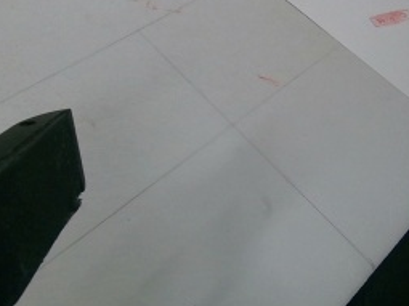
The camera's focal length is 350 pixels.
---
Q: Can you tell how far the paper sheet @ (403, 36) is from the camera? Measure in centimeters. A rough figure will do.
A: 24 centimeters.
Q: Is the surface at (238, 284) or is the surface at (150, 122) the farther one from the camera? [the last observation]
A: The surface at (150, 122).
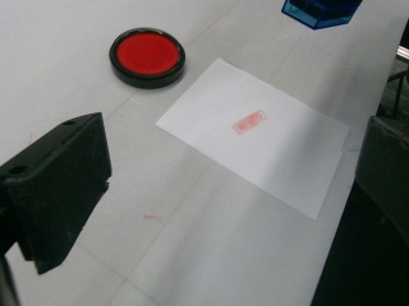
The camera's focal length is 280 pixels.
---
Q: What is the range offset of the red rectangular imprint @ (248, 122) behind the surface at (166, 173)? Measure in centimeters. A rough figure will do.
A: 3 centimeters.
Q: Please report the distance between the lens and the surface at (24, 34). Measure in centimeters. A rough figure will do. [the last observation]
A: 27 centimeters.
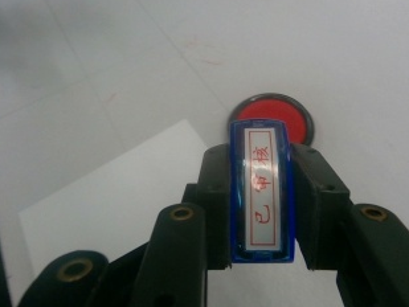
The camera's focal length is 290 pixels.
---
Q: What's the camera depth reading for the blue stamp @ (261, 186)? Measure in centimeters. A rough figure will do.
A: 9 centimeters.
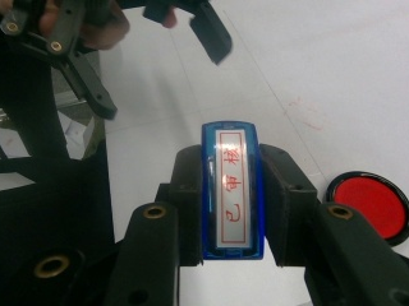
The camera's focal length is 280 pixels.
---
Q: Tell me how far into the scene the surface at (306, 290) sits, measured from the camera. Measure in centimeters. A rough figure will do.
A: 21 centimeters.
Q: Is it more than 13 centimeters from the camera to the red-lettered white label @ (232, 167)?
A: No.
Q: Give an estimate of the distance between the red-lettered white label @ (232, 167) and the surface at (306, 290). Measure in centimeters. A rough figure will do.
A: 16 centimeters.
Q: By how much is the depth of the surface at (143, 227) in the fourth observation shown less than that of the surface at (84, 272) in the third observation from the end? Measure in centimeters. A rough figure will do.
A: 10 centimeters.
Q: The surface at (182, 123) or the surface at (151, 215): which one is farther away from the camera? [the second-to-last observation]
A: The surface at (182, 123).
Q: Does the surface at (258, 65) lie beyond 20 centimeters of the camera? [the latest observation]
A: Yes.
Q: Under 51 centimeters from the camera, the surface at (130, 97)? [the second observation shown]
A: Yes.
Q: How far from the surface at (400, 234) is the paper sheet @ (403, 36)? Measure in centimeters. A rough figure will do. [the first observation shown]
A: 15 centimeters.
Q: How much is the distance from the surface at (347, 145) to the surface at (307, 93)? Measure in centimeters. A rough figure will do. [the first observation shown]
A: 4 centimeters.
